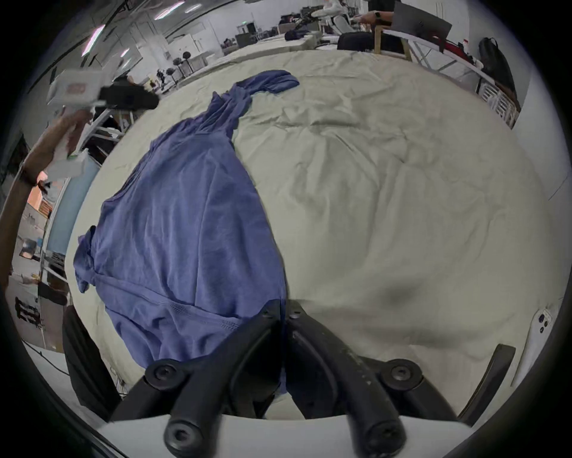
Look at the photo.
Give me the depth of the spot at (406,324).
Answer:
3.8 inches
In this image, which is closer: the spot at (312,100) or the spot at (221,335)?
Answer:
the spot at (221,335)
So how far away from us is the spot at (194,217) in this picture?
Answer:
7.0 inches
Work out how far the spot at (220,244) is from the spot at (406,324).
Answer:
7.0 inches
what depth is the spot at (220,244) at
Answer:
6.0 inches
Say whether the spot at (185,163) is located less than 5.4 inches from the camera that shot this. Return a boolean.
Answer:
false
